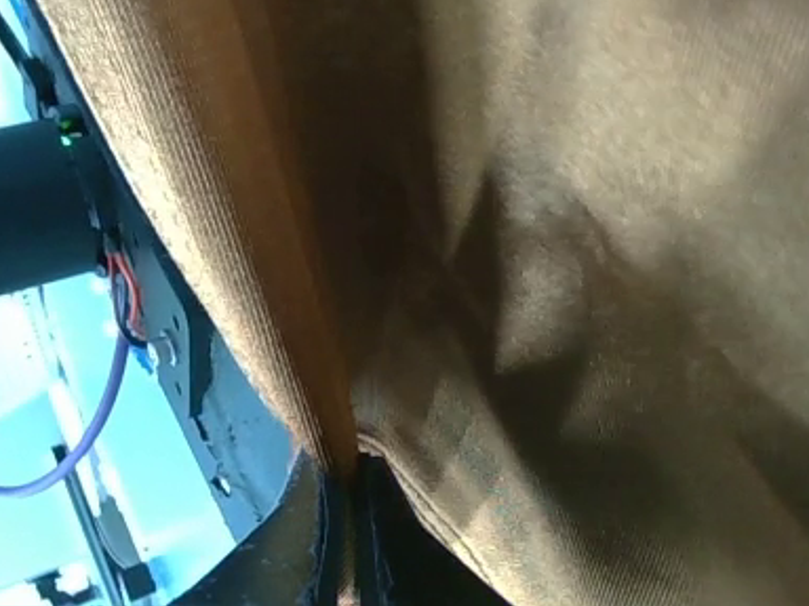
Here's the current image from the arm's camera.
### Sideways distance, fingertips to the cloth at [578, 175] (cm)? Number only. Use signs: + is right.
+2.9

